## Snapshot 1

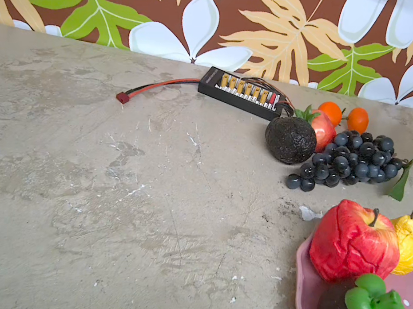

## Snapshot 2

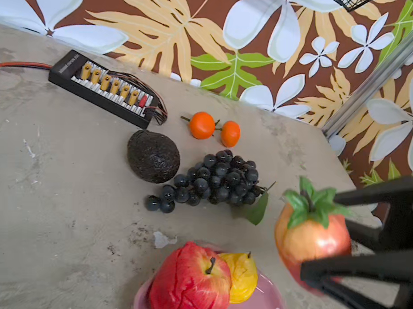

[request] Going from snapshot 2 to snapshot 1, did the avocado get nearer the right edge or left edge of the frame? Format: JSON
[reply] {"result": "right edge"}
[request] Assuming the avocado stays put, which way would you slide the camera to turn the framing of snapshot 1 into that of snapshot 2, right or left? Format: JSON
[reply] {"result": "right"}
